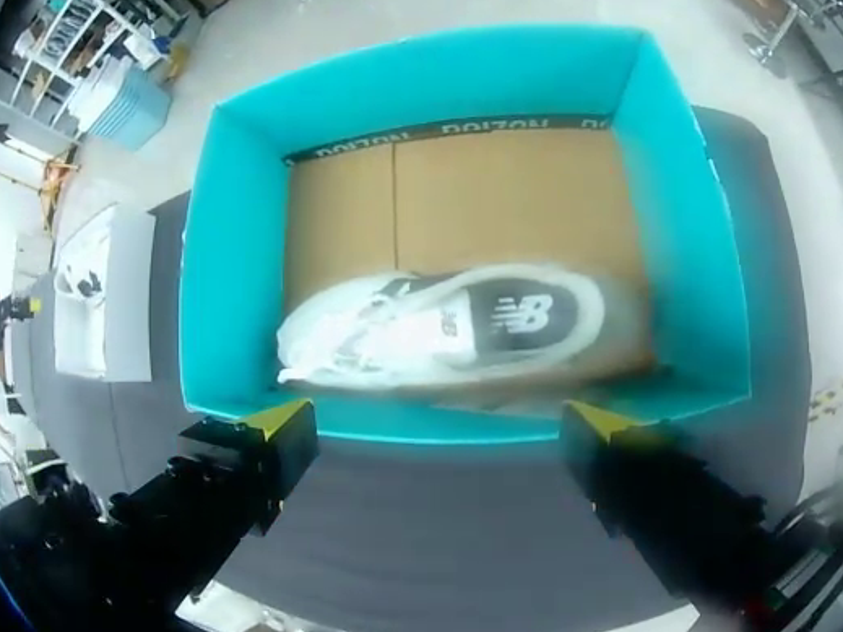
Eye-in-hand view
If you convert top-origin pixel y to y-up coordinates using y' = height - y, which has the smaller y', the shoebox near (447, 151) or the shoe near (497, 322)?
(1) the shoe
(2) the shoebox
1
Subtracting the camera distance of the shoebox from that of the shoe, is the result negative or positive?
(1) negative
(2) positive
1
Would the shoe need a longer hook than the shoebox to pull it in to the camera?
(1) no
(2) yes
1
